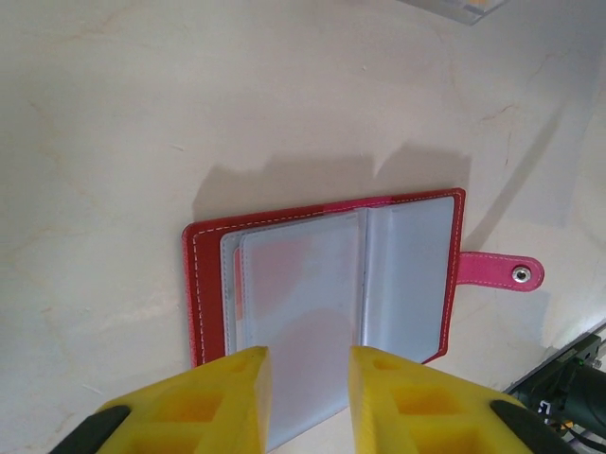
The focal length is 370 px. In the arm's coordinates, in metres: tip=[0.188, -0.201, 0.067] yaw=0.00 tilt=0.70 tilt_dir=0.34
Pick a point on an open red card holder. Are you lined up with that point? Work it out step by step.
Open red card holder: pixel (407, 274)
Spot straight below the gripper: (226, 303)
Gap right in the image ≈ 0.096 m
Gap up in the image ≈ -0.012 m, after correcting for the viewing angle (in raw pixels, the point is above the landing spot)
Image right, in the arm's axes = (cos(yaw), sin(yaw)) = (cos(0.00), sin(0.00)) = (1.000, 0.000)
Image up, in the arm's axes = (-sin(yaw), cos(yaw)) = (0.000, 1.000)
Move = gap right · image right + gap up · image up = 0.096 · (1.000, 0.000) + (-0.012) · (0.000, 1.000) = (0.096, -0.012) m
Target = tip + move = (0.188, -0.201) + (0.096, -0.012) = (0.284, -0.213) m
Distance to move = √(0.096² + (-0.012)²) = 0.097 m
Lined up (within 0.02 m)? 0.097 ≥ 0.02, so no
